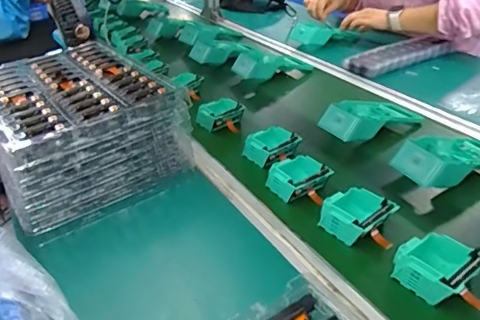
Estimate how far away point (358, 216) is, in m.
0.593
